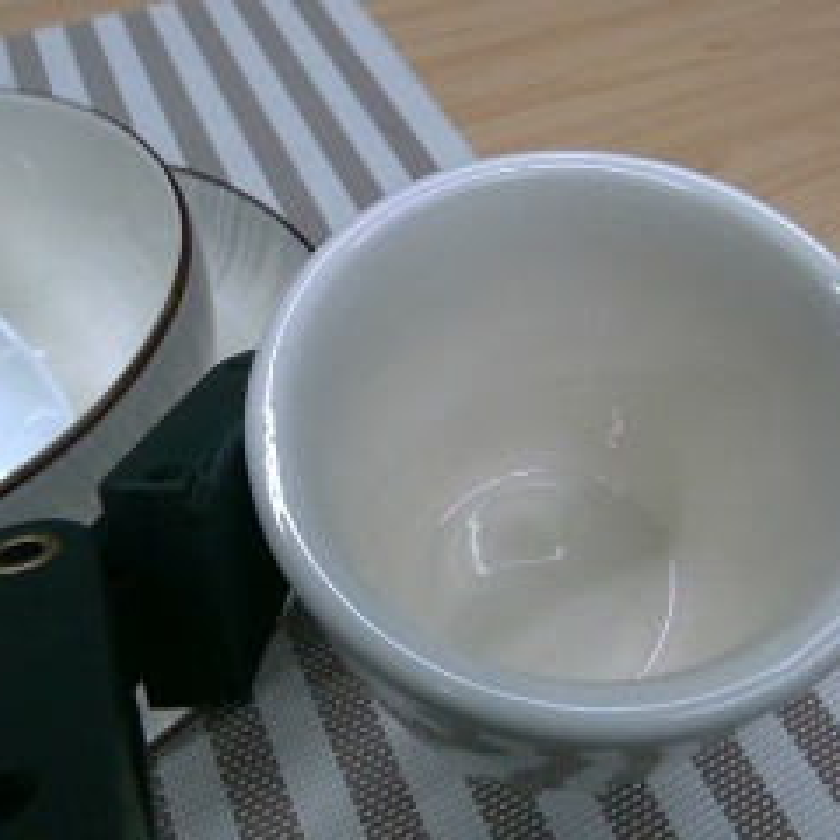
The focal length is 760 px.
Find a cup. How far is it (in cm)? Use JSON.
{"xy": [589, 439], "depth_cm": 12.2}
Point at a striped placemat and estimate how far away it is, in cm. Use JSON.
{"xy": [271, 92], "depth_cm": 29.1}
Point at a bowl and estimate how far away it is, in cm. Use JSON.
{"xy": [43, 190], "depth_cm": 17.0}
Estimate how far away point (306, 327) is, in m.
0.084
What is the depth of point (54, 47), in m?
0.303
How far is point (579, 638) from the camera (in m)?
0.112
